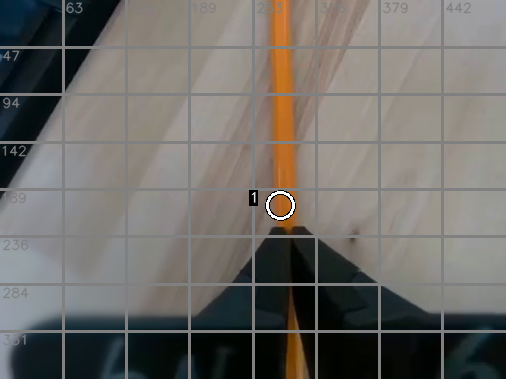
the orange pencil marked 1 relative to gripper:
Left by 0.1 inches; up by 0.6 inches; forward by 0.0 inches.
